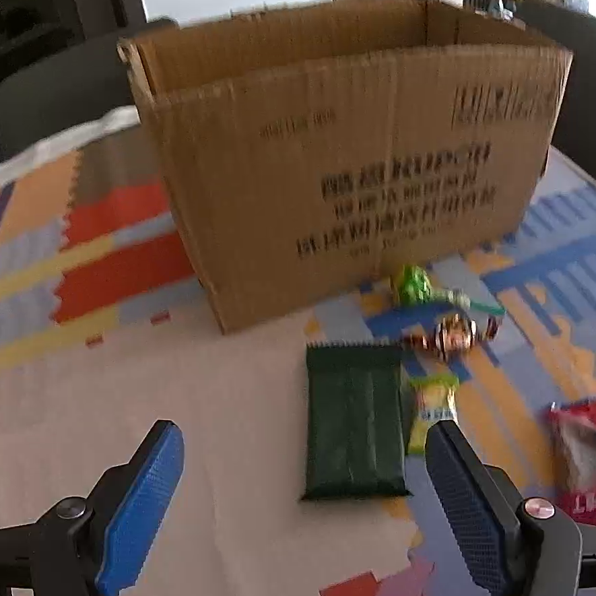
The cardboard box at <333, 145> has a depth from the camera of 16.9 centimeters.
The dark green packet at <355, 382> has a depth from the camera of 21.3 centimeters.
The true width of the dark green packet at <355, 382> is 4.6 centimeters.
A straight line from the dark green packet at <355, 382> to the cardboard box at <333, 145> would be 11.8 centimeters long.
